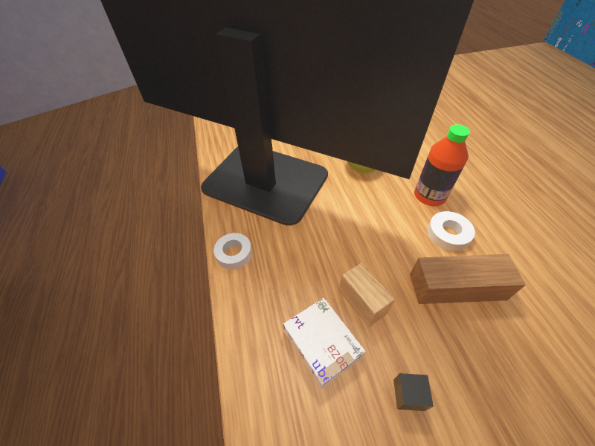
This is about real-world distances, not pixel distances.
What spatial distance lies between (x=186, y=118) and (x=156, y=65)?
2.037 m

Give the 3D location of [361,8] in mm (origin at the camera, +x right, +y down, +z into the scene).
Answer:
(69, -231, 333)

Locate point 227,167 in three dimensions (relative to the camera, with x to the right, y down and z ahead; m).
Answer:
(-0.145, -0.116, 0.647)

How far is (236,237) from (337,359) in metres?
0.251

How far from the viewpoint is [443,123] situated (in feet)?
2.462

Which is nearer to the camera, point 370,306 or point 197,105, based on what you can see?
point 370,306

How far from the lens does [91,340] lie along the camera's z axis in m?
1.340

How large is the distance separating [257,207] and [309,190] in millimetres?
105

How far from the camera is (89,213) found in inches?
70.72

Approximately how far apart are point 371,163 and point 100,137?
242.1 cm

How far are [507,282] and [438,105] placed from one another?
0.539 m

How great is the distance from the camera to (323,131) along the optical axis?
472 mm

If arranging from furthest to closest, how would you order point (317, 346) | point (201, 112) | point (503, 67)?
point (503, 67), point (201, 112), point (317, 346)

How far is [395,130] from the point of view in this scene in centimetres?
41.8

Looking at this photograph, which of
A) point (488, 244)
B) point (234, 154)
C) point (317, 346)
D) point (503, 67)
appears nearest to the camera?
point (317, 346)

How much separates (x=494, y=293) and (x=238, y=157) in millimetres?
526

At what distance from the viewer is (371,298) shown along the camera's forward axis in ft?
1.365

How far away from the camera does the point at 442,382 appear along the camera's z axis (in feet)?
1.299

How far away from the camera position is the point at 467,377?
1.310 ft

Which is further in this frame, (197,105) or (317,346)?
(197,105)

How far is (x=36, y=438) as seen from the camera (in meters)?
1.122

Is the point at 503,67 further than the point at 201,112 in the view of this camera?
Yes

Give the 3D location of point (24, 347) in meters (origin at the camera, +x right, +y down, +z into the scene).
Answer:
(-1.169, 0.533, 1.325)
